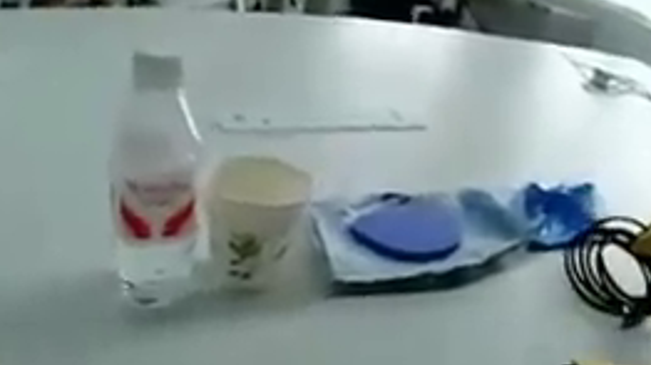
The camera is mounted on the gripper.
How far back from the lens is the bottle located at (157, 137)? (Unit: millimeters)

Its depth is about 294 mm.

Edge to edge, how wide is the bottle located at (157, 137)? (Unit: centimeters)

About 4.9 cm.

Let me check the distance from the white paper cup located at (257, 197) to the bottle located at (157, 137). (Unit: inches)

The distance is about 3.6 in.

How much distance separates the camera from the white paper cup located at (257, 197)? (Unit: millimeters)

Somewhere near 354 mm.

